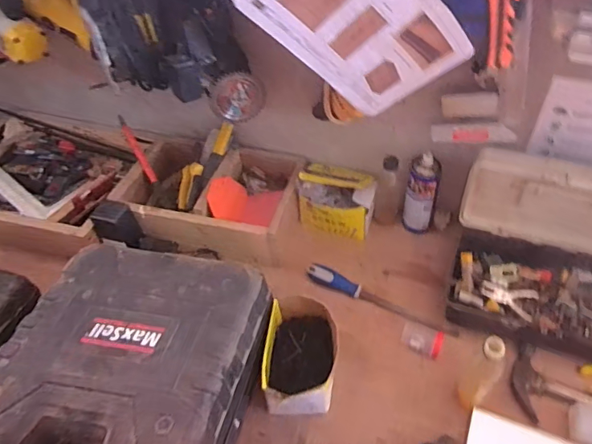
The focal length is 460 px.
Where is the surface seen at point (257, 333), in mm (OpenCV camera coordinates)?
(-52, 171, 766)

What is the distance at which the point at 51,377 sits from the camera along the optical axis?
0.690m

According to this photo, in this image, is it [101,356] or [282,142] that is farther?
[282,142]

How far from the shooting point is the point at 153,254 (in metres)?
0.809

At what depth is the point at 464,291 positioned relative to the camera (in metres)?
0.853

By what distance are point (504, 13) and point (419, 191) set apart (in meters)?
0.398

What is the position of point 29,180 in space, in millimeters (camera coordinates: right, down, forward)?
(-590, -105, 1156)

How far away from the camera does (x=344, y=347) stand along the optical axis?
0.863 m

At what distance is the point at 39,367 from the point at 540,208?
0.857 m

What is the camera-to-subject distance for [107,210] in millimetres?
960

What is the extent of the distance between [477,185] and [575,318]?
1.019 ft

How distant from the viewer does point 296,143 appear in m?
1.052

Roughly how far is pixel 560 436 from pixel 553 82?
58.7cm

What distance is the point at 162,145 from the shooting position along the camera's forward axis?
1.078m

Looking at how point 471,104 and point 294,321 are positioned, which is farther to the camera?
point 294,321

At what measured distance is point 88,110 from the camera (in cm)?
124.4

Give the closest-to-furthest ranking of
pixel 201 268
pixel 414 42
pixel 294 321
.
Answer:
1. pixel 414 42
2. pixel 201 268
3. pixel 294 321

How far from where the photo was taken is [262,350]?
774 mm

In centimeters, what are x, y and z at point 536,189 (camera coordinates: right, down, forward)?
(45.8, -6.2, 80.7)

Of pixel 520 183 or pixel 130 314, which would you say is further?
pixel 520 183

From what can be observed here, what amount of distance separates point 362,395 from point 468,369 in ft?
0.613

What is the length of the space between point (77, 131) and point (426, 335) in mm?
975

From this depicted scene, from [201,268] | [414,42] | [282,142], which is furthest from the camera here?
[282,142]
